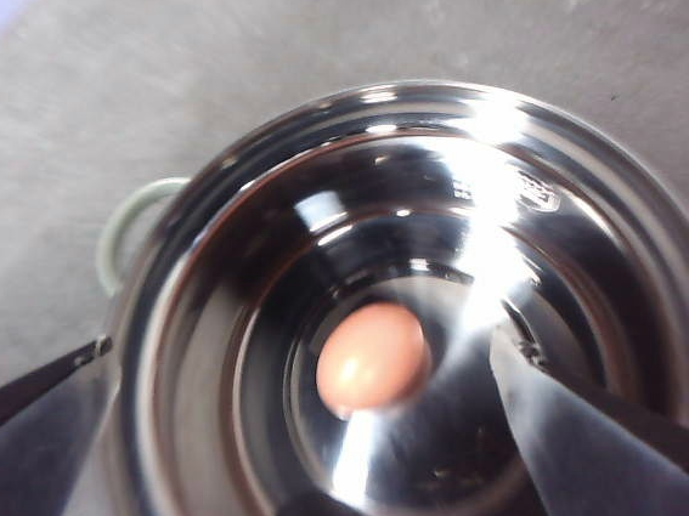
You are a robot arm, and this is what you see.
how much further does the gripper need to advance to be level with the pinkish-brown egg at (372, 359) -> 0.102 meters forward.
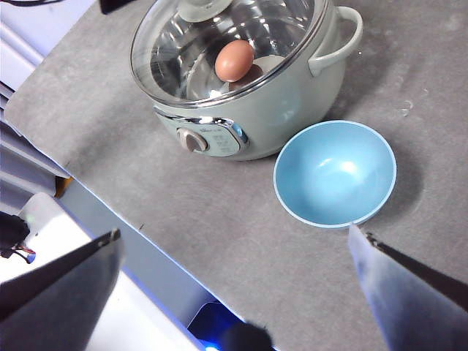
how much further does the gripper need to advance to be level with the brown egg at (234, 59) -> 0.330 meters forward.
